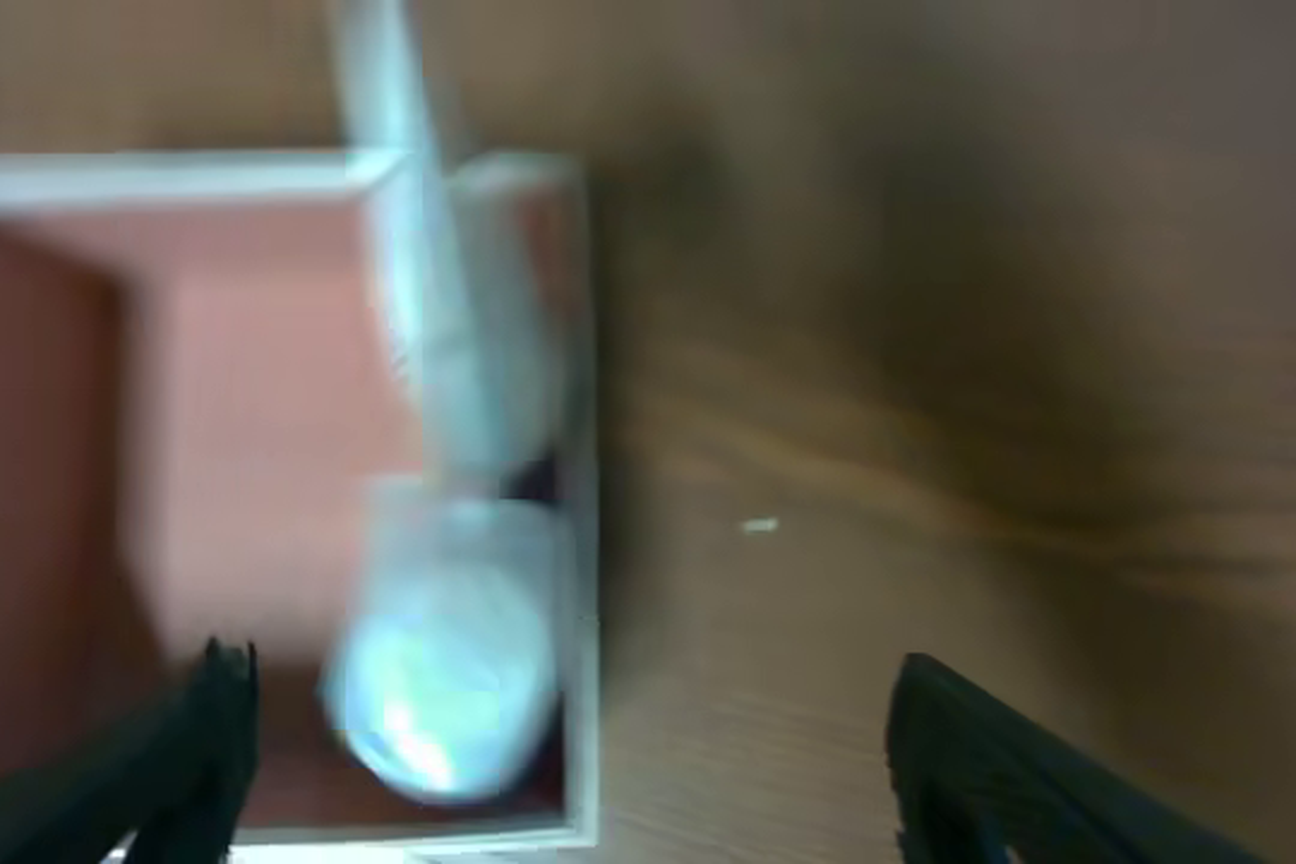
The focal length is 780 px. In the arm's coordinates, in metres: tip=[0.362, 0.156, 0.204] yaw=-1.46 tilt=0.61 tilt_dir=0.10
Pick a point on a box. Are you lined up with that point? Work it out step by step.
Box: at (157, 416)
Spot straight below the gripper: (566, 638)
Offset right in the image ≈ -0.167 m
Offset up in the image ≈ 0.079 m
Image right, in the arm's axes = (cos(yaw), sin(yaw)) = (cos(-1.46), sin(-1.46)) = (0.111, -0.994)
Image up, in the arm's axes = (-sin(yaw), cos(yaw)) = (0.994, 0.111)
Move = offset right × image right + offset up × image up = -0.167 × (0.111, -0.994) + 0.079 × (0.994, 0.111) = (0.060, 0.175) m
New position = tip + move = (0.362, 0.156) + (0.060, 0.175) = (0.422, 0.331) m
Distance to move = √(0.060² + 0.175²) = 0.185 m
Lined up (within 0.02 m)? 0.185 ≥ 0.02, so no
